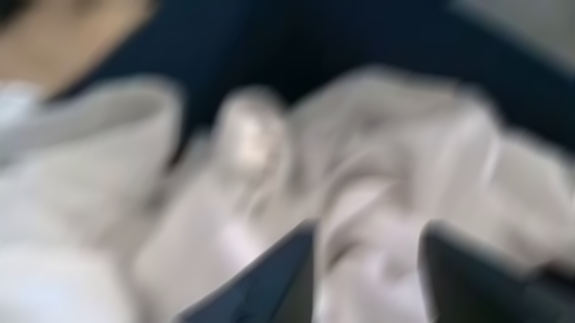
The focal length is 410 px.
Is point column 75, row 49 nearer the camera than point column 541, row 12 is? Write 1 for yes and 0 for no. 1
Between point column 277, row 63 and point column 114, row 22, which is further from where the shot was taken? Point column 114, row 22.
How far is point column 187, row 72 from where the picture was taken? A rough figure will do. 12 in.
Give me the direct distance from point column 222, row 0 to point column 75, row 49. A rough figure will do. 17 in.
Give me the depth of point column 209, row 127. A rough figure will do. 14 in.
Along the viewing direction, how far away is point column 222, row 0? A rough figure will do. 11 in.
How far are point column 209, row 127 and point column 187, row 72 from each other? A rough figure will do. 2 in.
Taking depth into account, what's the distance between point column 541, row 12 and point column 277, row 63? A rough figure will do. 62 in.
